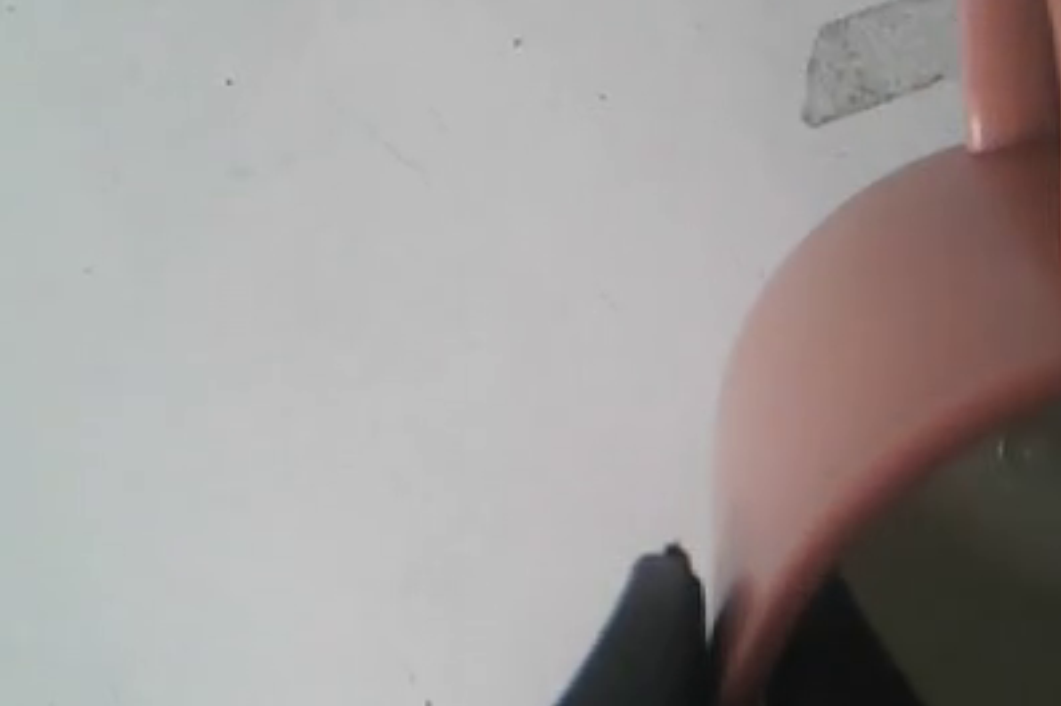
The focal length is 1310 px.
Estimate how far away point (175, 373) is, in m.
0.291
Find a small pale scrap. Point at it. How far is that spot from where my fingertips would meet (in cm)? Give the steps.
Where the fingertips would meet: pixel (735, 655), depth ≈ 12.0 cm
Small pale scrap: pixel (891, 49), depth ≈ 29.0 cm
Forward = object depth - fingertip depth = 29.0 - 12.0 = 17.0 cm
Right of the fingertips ≈ 3.7 cm
Down from the fingertips ≈ -8.8 cm
Total distance = √(forward² + right² + down²) = √(17.0² + 3.7² + (-8.8)²) = 19.5 cm
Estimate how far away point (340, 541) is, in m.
0.284
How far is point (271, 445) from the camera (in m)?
0.288
